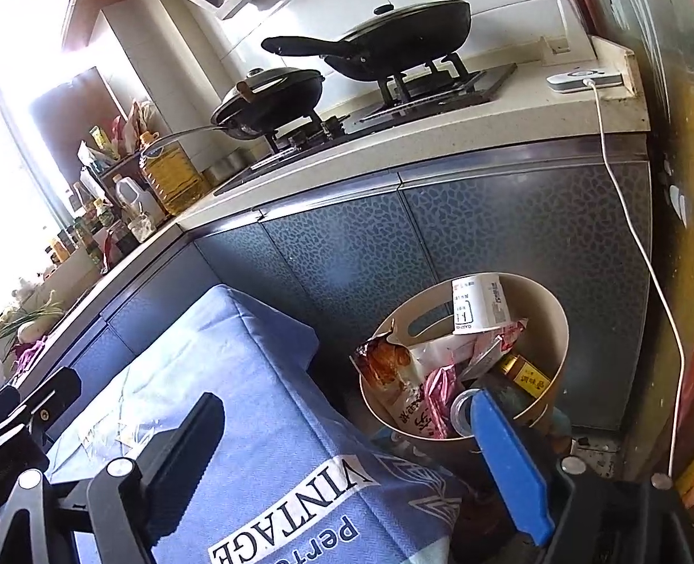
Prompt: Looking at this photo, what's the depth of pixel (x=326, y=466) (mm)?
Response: 235 mm.

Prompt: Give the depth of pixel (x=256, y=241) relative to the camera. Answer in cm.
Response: 83.1 cm.

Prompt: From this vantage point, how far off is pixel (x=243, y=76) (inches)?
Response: 45.1 in.

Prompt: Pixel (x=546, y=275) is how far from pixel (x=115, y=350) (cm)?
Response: 104.3 cm.

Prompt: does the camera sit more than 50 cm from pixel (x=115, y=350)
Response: Yes.

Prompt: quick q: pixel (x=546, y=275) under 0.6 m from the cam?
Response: Yes.

